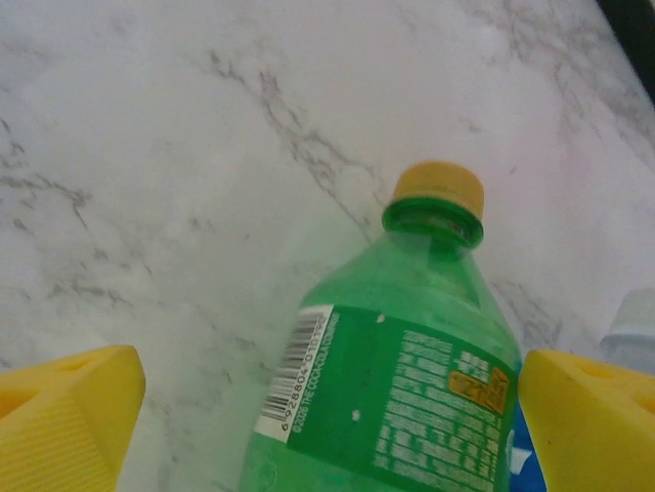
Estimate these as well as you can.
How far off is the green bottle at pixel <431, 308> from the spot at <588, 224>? 13.4 cm.
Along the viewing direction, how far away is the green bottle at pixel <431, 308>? 8.9 cm.
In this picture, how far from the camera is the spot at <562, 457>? 8.1 cm.
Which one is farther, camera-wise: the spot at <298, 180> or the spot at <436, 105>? The spot at <436, 105>.
